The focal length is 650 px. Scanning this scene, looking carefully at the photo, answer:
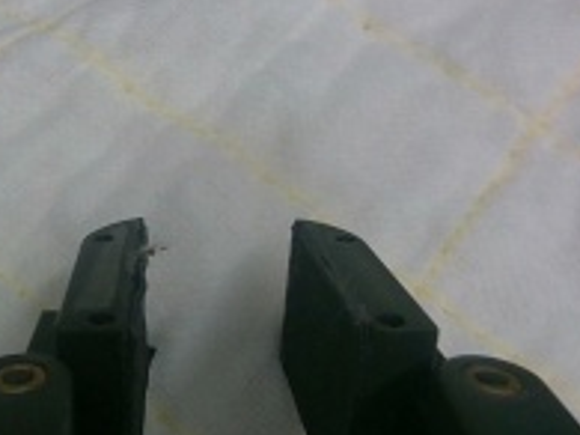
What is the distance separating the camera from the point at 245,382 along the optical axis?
10.7cm

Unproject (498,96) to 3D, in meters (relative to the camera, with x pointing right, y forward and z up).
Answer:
(0.041, 0.146, 0.024)

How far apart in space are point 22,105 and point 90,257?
0.193ft

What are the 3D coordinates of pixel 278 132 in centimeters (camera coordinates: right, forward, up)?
(-0.3, 13.3, 1.7)

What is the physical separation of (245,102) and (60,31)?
0.04 m

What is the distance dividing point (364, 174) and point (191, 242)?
0.04 metres

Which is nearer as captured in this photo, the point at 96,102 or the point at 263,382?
the point at 263,382

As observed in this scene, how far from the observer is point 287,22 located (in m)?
0.15

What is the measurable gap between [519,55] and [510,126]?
0.02 m

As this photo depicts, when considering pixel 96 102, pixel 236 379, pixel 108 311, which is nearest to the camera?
pixel 108 311

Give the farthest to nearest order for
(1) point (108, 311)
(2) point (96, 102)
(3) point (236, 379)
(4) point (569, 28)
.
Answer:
(4) point (569, 28), (2) point (96, 102), (3) point (236, 379), (1) point (108, 311)

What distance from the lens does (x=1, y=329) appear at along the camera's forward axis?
4.09 inches

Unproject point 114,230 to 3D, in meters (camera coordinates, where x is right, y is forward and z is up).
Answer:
(-0.026, 0.091, -0.002)

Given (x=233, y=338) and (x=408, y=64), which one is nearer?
(x=233, y=338)

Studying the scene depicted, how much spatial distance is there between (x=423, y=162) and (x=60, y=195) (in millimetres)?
71

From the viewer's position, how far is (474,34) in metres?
0.15

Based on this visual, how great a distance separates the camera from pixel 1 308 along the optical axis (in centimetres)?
10.6

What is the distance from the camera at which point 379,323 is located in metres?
0.07

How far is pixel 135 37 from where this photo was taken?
0.14m

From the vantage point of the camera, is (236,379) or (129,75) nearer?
(236,379)

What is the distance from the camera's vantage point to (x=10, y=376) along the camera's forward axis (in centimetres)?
6.5

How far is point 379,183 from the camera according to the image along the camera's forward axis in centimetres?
13.1

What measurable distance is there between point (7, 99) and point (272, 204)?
2.32 inches
